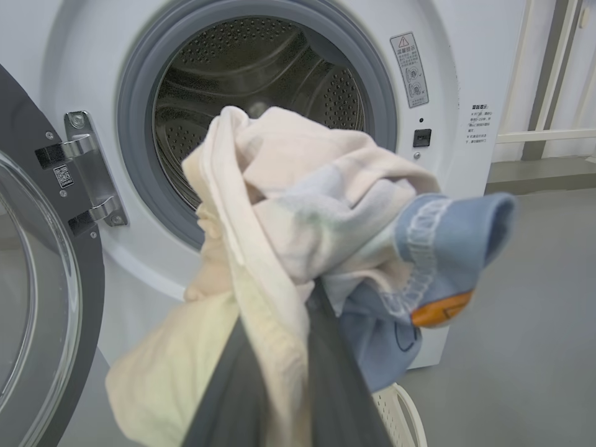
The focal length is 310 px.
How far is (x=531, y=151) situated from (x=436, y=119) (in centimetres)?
154.0

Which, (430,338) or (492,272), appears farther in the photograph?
(492,272)

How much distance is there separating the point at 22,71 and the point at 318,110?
11.88 inches

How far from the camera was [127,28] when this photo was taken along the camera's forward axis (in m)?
0.281

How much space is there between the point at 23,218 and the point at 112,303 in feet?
0.751

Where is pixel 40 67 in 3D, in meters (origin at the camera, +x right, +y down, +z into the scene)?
(-0.244, -0.147, 0.274)

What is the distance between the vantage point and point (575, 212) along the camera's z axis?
3.693 ft

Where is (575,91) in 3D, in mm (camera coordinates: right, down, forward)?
(1232, -586, 1308)

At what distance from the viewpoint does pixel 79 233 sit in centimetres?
30.4

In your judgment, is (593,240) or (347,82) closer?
(347,82)

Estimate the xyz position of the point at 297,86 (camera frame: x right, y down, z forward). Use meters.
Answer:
(-0.001, -0.159, 0.355)

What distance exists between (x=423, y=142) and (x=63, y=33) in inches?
15.62

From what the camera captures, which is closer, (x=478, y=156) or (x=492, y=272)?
(x=478, y=156)

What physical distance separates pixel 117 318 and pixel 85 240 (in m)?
0.169

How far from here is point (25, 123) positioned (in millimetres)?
247

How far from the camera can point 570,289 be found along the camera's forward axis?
773 millimetres

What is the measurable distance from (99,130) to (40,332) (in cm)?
20.5

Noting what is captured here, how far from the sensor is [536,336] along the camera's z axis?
0.653m

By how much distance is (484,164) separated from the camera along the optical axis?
1.266 ft

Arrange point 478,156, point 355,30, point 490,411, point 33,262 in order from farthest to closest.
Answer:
point 490,411 > point 478,156 > point 355,30 > point 33,262

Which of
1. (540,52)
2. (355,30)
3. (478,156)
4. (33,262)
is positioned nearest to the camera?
(33,262)

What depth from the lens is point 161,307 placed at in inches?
16.85

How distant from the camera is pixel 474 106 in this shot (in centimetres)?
35.0
